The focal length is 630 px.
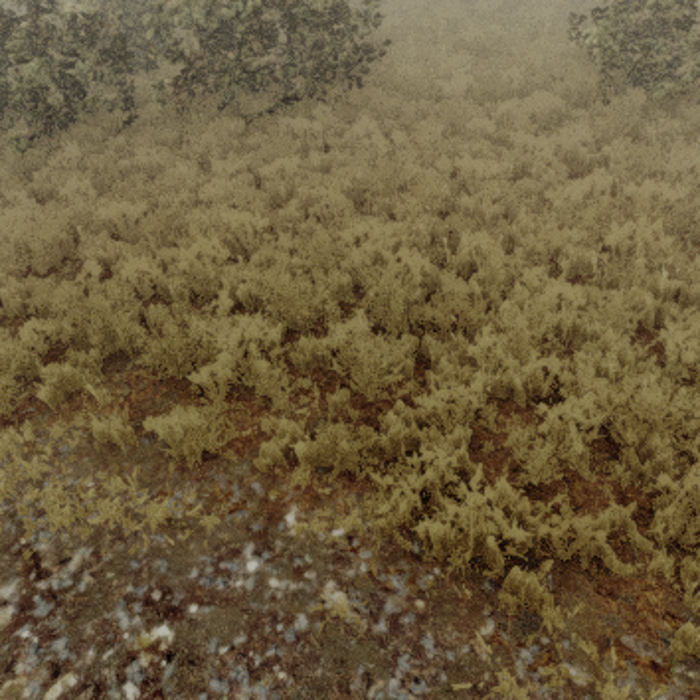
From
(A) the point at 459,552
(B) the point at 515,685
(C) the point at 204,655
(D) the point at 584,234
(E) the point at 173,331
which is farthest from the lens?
(D) the point at 584,234

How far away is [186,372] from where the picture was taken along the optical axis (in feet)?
20.9

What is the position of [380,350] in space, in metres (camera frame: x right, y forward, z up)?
(0.26, 5.87, 0.02)

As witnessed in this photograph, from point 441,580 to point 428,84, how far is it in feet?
29.5

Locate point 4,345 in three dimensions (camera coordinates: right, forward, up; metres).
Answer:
(-3.52, 6.22, 0.06)

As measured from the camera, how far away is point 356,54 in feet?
33.8

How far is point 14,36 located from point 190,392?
737 centimetres

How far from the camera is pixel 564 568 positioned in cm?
486

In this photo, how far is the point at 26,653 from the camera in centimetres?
449

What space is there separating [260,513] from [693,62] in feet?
30.1

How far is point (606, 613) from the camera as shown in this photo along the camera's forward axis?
4626mm

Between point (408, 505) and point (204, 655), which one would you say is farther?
point (408, 505)

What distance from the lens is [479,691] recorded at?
4299 mm

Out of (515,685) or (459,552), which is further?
(459,552)

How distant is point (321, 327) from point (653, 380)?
10.3ft

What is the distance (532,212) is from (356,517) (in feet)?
16.7

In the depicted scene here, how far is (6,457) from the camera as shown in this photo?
5725mm

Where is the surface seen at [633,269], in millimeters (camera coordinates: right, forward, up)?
(2924, 6816, 879)

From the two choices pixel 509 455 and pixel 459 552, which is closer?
pixel 459 552

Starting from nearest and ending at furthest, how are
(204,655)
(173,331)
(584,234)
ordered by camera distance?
1. (204,655)
2. (173,331)
3. (584,234)

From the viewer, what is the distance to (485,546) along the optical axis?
15.7 ft

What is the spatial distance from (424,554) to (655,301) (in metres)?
3.57

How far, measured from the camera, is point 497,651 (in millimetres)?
4464
